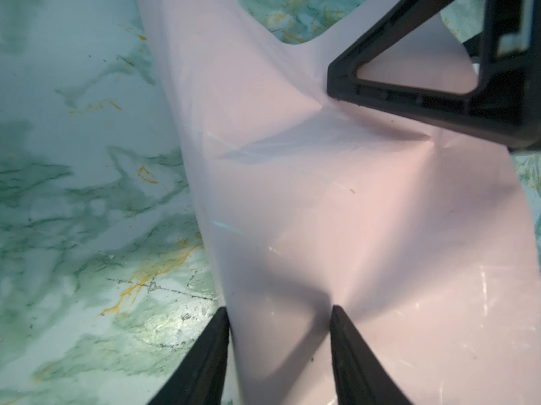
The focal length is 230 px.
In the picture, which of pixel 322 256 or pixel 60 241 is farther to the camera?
pixel 60 241

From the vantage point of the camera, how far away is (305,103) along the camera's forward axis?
0.419ft

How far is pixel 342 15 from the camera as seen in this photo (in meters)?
0.169

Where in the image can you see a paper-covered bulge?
(277, 336)

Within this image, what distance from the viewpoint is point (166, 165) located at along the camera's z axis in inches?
5.35

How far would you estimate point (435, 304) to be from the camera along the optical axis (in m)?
0.104

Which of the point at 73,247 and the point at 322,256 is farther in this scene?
the point at 73,247

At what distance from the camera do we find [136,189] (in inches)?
5.20

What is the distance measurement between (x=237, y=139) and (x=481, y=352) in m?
0.155

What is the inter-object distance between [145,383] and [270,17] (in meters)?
0.232

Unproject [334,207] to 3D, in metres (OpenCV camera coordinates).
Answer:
(0.029, 0.002, 0.102)

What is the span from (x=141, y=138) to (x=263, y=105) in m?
0.072

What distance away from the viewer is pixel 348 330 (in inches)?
3.12

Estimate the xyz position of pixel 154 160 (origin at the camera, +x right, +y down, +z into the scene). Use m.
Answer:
(-0.068, -0.024, 0.133)

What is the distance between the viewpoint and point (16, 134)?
0.365ft

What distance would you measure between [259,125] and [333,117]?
4.2 centimetres

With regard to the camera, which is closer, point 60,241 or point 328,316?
point 328,316

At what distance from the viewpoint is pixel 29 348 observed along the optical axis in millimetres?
123
